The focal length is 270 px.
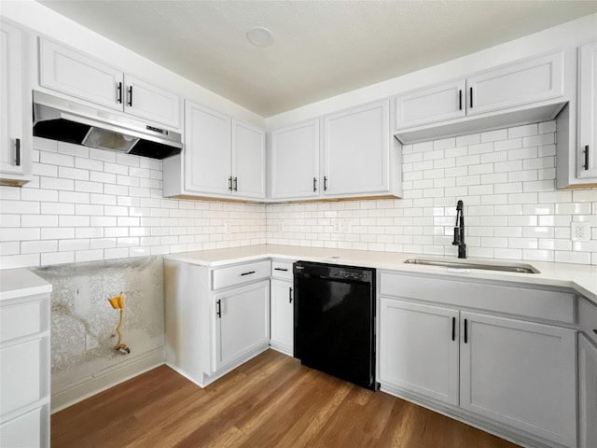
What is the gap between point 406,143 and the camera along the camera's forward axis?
2389 mm

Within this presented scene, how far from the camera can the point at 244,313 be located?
2279mm

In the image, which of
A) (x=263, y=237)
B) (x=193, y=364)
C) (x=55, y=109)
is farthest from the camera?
(x=263, y=237)

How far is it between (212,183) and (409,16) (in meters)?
1.88

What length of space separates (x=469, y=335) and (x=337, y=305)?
0.85m

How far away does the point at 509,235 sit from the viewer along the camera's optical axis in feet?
6.46

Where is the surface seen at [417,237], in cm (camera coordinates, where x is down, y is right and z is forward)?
(12, 103, 233)

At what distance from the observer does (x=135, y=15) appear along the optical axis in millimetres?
1705

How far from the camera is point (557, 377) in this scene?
1378mm

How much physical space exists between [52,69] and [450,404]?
306 centimetres

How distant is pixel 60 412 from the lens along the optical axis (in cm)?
174

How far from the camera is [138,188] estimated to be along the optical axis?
217cm

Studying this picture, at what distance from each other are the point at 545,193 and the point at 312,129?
1869 mm

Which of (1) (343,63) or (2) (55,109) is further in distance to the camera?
(1) (343,63)

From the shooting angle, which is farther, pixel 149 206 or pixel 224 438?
pixel 149 206

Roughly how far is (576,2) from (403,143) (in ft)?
4.05

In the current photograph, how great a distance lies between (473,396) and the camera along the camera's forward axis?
1601 mm

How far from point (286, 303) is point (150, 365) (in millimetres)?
1240

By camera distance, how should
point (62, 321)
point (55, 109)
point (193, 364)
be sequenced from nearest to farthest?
point (55, 109)
point (62, 321)
point (193, 364)

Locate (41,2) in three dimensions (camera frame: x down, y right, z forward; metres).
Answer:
(-1.34, -1.55, 1.62)

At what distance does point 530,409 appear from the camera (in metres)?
1.45

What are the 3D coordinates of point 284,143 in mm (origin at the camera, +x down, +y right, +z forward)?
(-847, -152, 2822)
